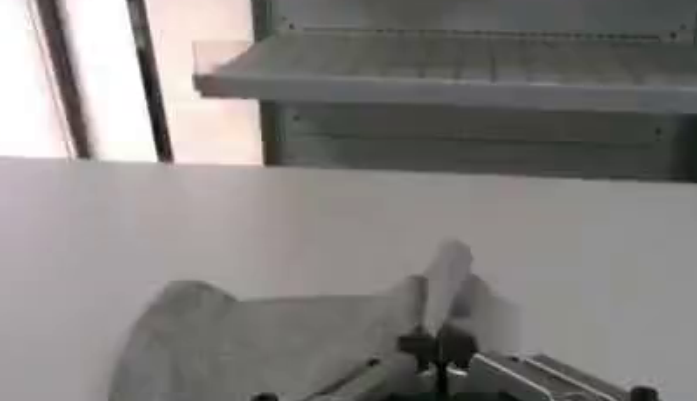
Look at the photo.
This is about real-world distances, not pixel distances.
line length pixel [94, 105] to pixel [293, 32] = 787 millimeters
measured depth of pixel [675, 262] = 269 millimeters
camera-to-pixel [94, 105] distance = 1758 millimeters
